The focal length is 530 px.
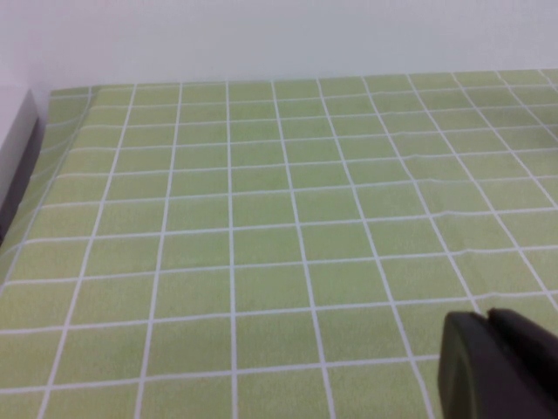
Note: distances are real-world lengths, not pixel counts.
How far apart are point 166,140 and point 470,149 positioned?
0.257 meters

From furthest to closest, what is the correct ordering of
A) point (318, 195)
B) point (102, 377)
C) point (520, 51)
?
point (520, 51) > point (318, 195) > point (102, 377)

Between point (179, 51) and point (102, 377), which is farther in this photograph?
point (179, 51)

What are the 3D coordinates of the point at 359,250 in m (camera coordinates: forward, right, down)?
(0.353, 0.052, 0.024)

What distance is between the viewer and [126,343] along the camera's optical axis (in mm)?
292

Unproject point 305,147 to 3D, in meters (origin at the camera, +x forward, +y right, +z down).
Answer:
(0.448, 0.020, -0.057)

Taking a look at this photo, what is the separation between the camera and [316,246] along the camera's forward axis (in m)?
0.356

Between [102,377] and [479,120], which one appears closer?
[102,377]

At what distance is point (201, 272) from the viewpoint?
1.097ft

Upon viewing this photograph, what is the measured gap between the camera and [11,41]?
1.590 ft

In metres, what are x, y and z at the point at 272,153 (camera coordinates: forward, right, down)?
(0.440, -0.008, -0.051)

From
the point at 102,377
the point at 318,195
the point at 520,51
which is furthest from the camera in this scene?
the point at 520,51

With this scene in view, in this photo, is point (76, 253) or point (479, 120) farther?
point (479, 120)

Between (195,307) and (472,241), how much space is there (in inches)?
7.48

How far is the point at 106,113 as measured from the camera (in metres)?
0.488

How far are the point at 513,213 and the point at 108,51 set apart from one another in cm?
38.0

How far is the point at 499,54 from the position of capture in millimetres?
549

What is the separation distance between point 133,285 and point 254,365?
0.309ft

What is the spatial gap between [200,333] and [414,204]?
0.185 metres

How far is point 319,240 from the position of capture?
1.184 ft

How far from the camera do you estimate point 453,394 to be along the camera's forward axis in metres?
0.105

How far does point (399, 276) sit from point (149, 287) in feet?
0.511

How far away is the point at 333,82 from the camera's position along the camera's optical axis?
541 mm
